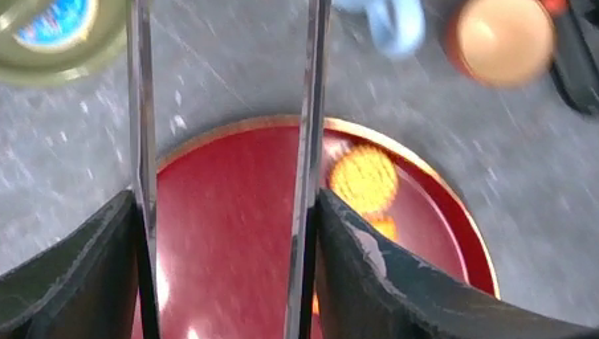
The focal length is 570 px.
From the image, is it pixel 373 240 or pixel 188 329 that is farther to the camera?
pixel 188 329

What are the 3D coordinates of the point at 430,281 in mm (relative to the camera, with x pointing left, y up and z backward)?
(-19, -17, -90)

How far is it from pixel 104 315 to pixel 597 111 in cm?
42.0

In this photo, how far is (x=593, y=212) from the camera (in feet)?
1.528

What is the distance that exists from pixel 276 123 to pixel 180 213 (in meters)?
0.096

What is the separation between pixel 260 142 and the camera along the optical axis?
0.415m

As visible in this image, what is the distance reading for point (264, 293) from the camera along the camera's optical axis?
1.414 ft

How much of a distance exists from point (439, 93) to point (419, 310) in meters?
0.377

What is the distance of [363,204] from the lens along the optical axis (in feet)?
1.387

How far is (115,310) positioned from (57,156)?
0.323 m

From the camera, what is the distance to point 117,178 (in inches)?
16.00

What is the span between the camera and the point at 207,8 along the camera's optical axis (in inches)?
15.79

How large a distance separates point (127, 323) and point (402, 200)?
1.088 feet

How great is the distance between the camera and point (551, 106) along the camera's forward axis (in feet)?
1.476

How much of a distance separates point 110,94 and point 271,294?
188 mm

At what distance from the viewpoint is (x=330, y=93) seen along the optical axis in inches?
16.66

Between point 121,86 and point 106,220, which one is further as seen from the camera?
point 121,86

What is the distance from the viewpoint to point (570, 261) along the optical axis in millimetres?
468

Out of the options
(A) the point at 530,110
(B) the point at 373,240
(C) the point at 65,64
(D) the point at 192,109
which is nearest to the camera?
(B) the point at 373,240

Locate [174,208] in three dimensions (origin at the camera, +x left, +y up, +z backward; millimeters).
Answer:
(92, -28, -413)

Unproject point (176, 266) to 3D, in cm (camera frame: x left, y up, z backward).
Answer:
(9.1, -7.1, -41.9)

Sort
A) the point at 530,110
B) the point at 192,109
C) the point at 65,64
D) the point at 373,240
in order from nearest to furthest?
the point at 373,240, the point at 65,64, the point at 192,109, the point at 530,110

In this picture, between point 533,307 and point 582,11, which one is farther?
point 533,307
